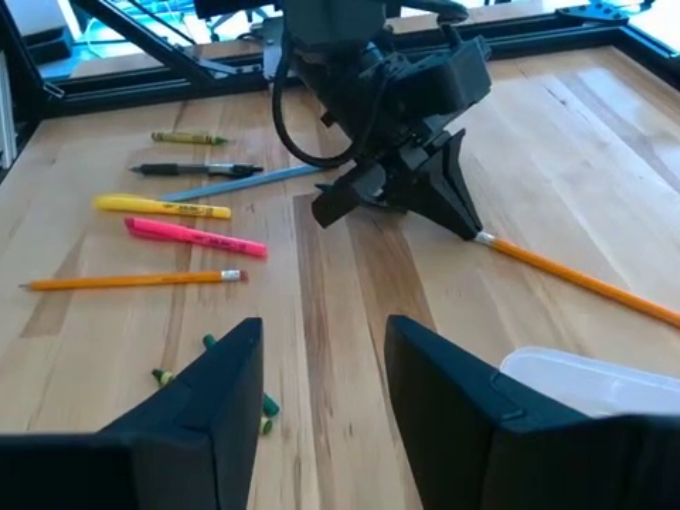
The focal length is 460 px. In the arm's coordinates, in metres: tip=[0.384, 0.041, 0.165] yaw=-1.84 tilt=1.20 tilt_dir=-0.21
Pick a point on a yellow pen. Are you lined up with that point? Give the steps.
Yellow pen: pixel (162, 208)
Going straight down, the gripper lands: below the picture
Error right in the picture ≈ -0.142 m
Error up in the picture ≈ 0.275 m
Picture right, in the arm's axes = (cos(yaw), sin(yaw)) = (cos(-1.84), sin(-1.84)) = (-0.266, -0.964)
Picture up, in the arm's axes = (-sin(yaw), cos(yaw)) = (0.964, -0.266)
Move = error right * picture right + error up * picture up = -0.142 * (-0.266, -0.964) + 0.275 * (0.964, -0.266) = (0.303, 0.064) m
New position = tip + move = (0.384, 0.041) + (0.303, 0.064) = (0.687, 0.105) m
Distance to move = sqrt(0.303^2 + 0.064^2) = 0.310 m
Lined up (within 0.02 m)? 0.310 >= 0.02, so no
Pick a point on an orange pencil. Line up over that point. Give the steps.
Orange pencil: pixel (132, 281)
Going straight down, the gripper lands: below the picture
Error right in the picture ≈ -0.152 m
Error up in the picture ≈ 0.191 m
Picture right, in the arm's axes = (cos(yaw), sin(yaw)) = (cos(-1.84), sin(-1.84)) = (-0.266, -0.964)
Picture up, in the arm's axes = (-sin(yaw), cos(yaw)) = (0.964, -0.266)
Move = error right * picture right + error up * picture up = -0.152 * (-0.266, -0.964) + 0.191 * (0.964, -0.266) = (0.225, 0.096) m
New position = tip + move = (0.384, 0.041) + (0.225, 0.096) = (0.609, 0.137) m
Distance to move = sqrt(0.225^2 + 0.096^2) = 0.245 m
Lined up before the move (within 0.02 m)? 0.245 >= 0.02, so no
